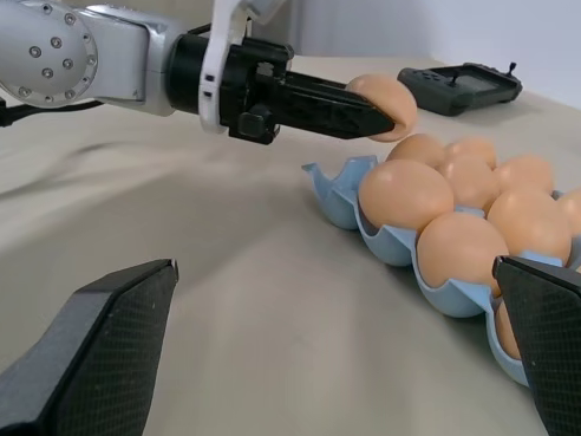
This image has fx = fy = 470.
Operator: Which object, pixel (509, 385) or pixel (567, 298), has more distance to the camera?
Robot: My answer is pixel (509, 385).
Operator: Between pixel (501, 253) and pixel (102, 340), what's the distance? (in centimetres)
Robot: Just about 20.0 centimetres.
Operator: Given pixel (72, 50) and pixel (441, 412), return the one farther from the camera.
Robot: Pixel (72, 50) is more distant.
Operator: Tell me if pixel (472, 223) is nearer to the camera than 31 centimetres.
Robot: Yes.
